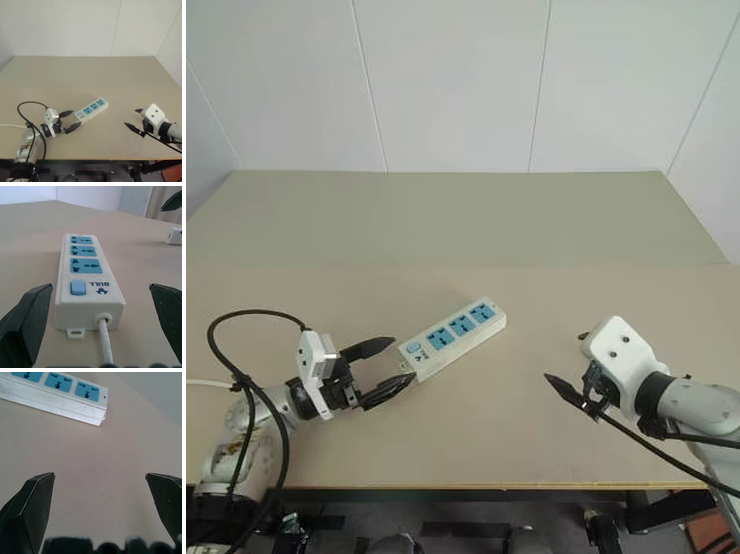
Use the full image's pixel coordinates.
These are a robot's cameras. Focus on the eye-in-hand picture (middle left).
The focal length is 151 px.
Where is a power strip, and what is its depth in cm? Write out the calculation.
Position in the image: (88, 281)
Edge pixels: (57, 282), (122, 295)
Span in pixels = √((122 − 57)² + (295 − 282)²) = 66 px
True span ≈ 5.8 cm
Depth = focal length × true span ÷ span in pixels = 151 × 5.8 ÷ 66 = 13.3 cm
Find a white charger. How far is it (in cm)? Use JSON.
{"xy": [178, 237], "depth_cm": 35.2}
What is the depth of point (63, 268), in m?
0.158
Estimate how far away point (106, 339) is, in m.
0.114
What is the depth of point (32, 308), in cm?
6.8
